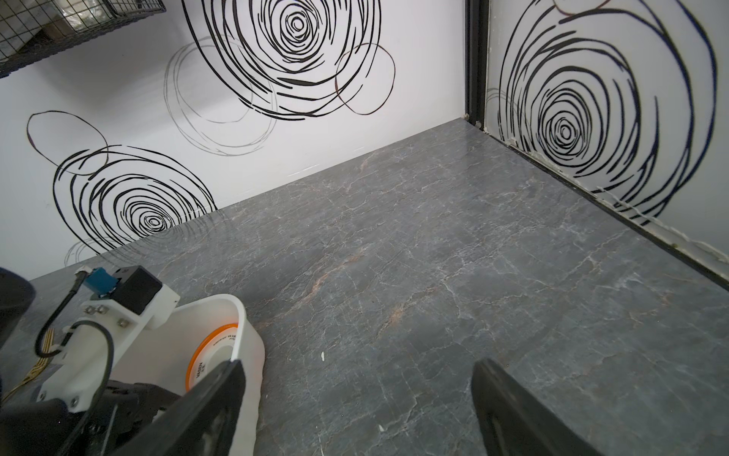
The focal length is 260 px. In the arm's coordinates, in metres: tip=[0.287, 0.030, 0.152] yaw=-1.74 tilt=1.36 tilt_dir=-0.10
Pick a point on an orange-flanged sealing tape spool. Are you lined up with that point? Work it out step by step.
Orange-flanged sealing tape spool: pixel (213, 355)
Going straight down, the gripper lands: below the picture
Gap right in the picture ≈ -0.197 m
Gap up in the picture ≈ 0.085 m
Picture right, in the arm's axes = (cos(yaw), sin(yaw)) = (cos(-1.74), sin(-1.74)) = (-0.168, -0.986)
Picture up, in the arm's axes = (-sin(yaw), cos(yaw)) = (0.986, -0.168)
Move = gap right · picture right + gap up · picture up = -0.197 · (-0.168, -0.986) + 0.085 · (0.986, -0.168) = (0.117, 0.180) m
New position = tip + move = (0.287, 0.030) + (0.117, 0.180) = (0.404, 0.210) m
Distance to move = √(0.117² + 0.180²) = 0.215 m
Lined up (within 0.02 m)? 0.215 ≥ 0.02, so no
